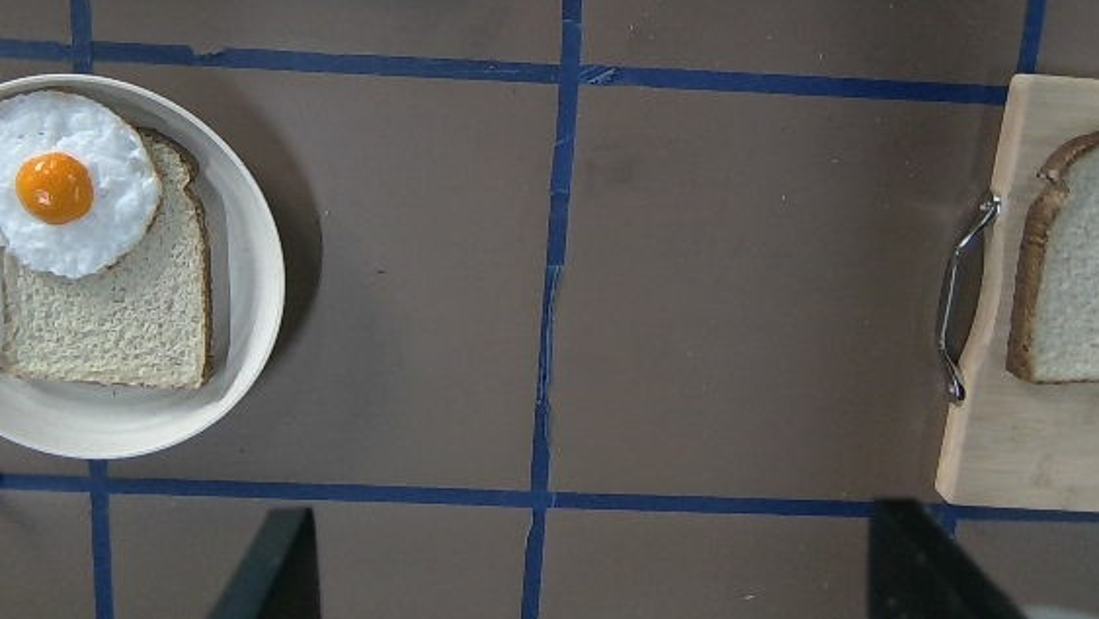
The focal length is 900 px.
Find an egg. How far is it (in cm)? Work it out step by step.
Position in the image: (61, 180)
Opposite edges: (8, 248), (111, 111)
Apparent size = √((111 - 8)² + (248 - 111)²) = 171 px
Physical size ≈ 8.7 cm
Distance = focal length × physical size / apparent size = 900 × 8.7 / 171 = 45.8 cm
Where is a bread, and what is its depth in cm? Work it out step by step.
Position in the image: (1076, 282)
Opposite edges: (1073, 139), (1073, 379)
Apparent size = 379 - 139 = 240 px
Physical size ≈ 12.8 cm
Distance = focal length × physical size / apparent size = 900 × 12.8 / 240 = 48.0 cm
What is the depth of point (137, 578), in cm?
51.3
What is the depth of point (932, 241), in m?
0.486
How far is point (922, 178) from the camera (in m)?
0.479
